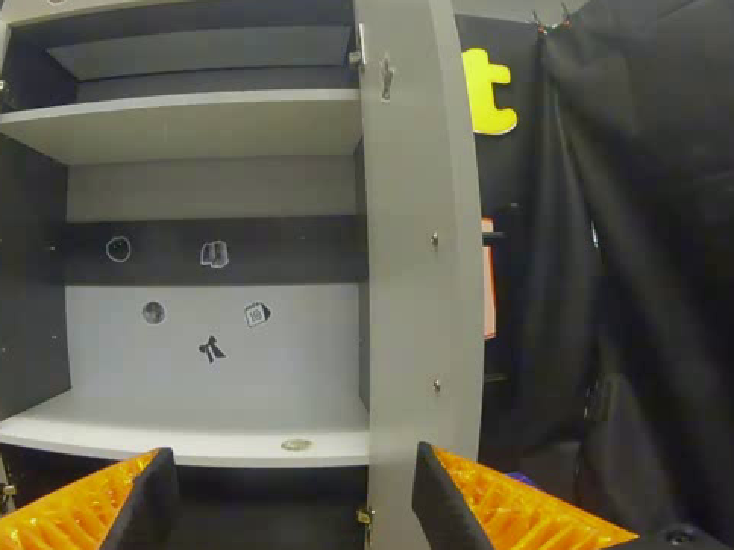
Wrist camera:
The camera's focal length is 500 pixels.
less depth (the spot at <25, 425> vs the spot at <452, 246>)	spot at <452, 246>
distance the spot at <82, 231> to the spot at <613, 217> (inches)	41.1
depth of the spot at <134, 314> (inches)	26.9
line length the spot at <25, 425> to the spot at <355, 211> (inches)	23.2
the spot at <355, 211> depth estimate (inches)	29.9
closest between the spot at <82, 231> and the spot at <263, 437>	spot at <263, 437>
